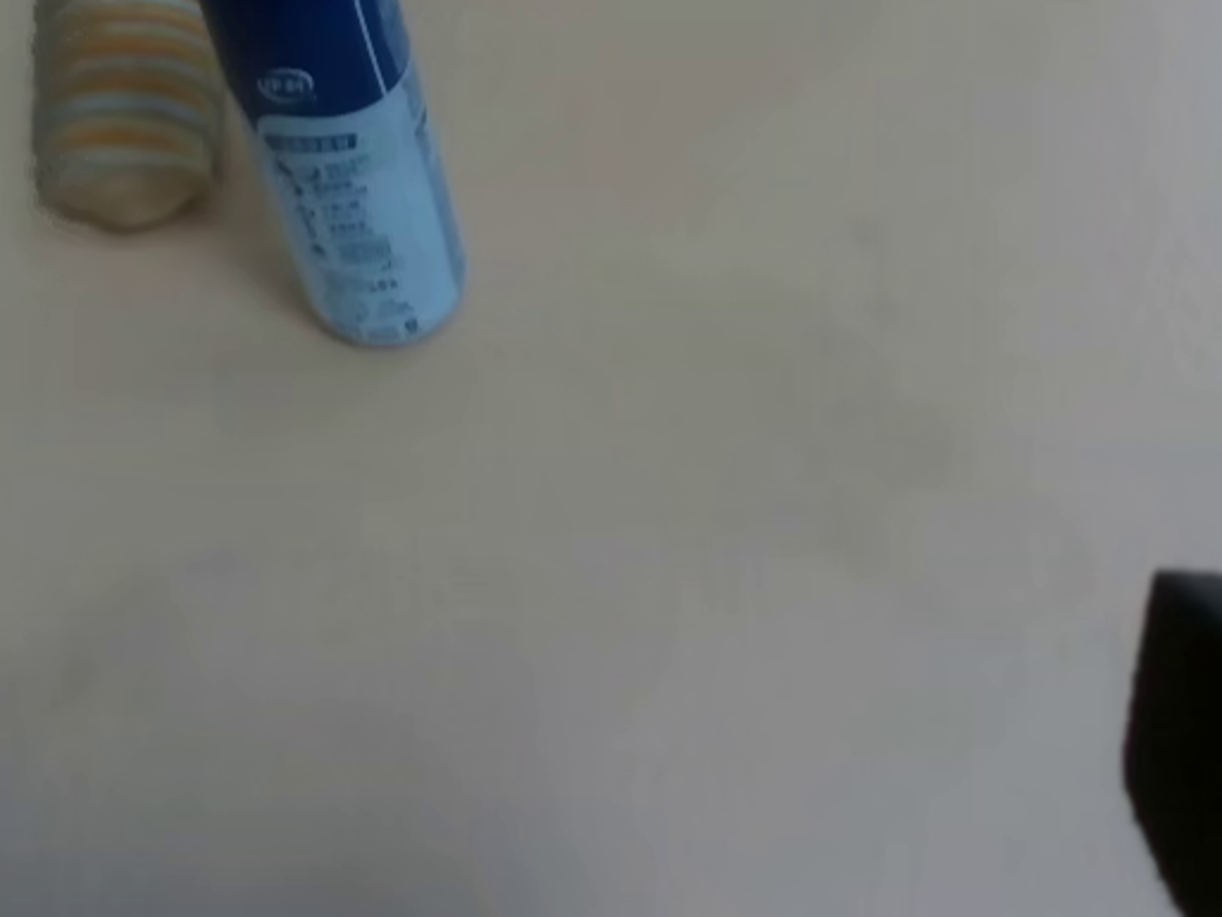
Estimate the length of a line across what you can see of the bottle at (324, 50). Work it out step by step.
True span: about 4.4 cm
Edges: (226, 74), (402, 31)
Apparent span = sqrt((402 - 226)^2 + (74 - 31)^2) = 181 px
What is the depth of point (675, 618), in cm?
39.9
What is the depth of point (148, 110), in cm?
46.6
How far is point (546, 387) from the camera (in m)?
0.44
